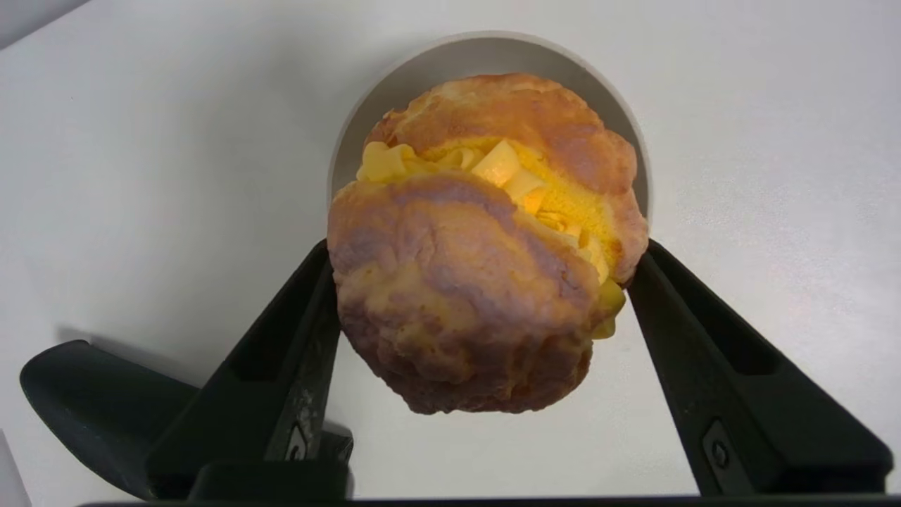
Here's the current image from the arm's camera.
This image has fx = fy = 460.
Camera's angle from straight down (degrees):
14
